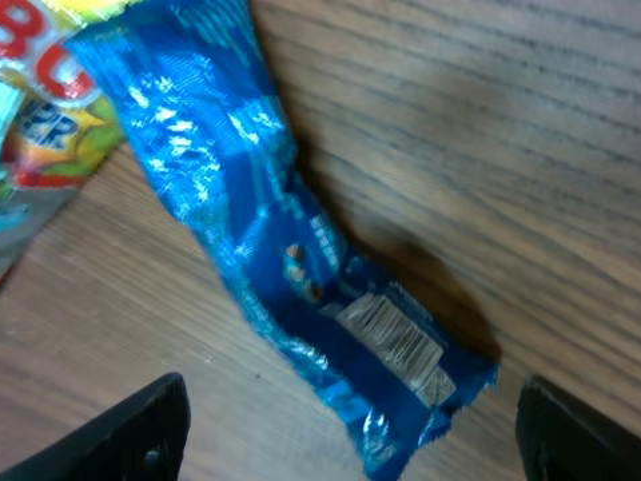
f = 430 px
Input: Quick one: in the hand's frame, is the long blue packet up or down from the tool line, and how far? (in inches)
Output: up by 2.7
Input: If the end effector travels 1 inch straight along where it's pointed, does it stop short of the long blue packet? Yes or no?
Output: Yes.
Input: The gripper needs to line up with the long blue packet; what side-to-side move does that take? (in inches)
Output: left by 2.1
